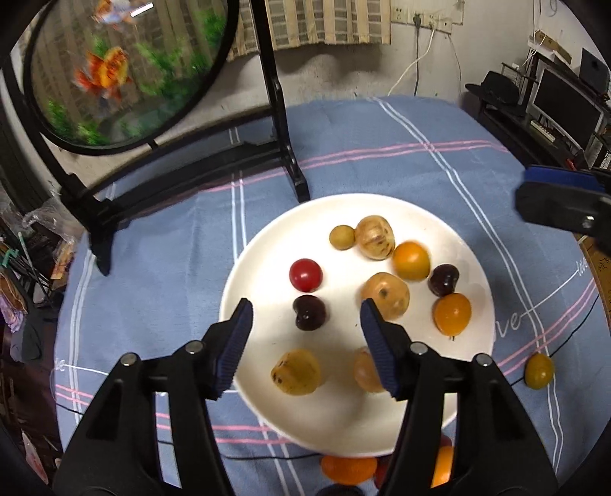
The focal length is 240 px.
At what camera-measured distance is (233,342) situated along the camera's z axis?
0.085m

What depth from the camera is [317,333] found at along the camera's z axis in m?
0.202

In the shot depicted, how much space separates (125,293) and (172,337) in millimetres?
112

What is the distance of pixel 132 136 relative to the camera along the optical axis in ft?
0.708

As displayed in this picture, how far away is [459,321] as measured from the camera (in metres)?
0.165

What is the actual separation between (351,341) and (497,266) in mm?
196

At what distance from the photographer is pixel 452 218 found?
0.818ft

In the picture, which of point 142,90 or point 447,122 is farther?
point 447,122

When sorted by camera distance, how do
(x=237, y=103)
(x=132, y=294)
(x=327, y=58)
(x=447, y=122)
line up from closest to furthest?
(x=132, y=294) < (x=447, y=122) < (x=327, y=58) < (x=237, y=103)

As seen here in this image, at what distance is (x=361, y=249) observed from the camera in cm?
22.8

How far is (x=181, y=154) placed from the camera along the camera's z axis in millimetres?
396

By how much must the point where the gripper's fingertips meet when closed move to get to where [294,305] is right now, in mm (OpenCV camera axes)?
(-9, 20, 68)

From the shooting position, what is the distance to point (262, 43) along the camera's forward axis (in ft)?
0.613

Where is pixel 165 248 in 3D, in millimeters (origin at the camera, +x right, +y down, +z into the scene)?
(-189, 9, 278)

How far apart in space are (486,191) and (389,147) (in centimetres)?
16.7

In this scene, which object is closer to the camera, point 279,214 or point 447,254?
point 447,254

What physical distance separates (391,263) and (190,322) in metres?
0.222

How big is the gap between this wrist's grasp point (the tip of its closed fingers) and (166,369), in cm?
8.4

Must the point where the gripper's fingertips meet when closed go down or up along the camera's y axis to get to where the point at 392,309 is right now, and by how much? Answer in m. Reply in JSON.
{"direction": "down", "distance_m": 0.022}

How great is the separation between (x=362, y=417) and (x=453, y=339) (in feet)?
0.362

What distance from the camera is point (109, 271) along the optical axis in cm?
27.0

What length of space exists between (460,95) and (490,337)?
127.6 cm

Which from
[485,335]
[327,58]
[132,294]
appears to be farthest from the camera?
[327,58]

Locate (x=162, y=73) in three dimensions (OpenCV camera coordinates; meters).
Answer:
(-0.160, -0.190, 0.175)

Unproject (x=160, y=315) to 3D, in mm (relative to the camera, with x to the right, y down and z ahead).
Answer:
(-169, 86, 225)

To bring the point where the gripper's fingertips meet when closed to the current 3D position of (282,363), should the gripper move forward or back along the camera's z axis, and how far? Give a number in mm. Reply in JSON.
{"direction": "forward", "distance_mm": 29}
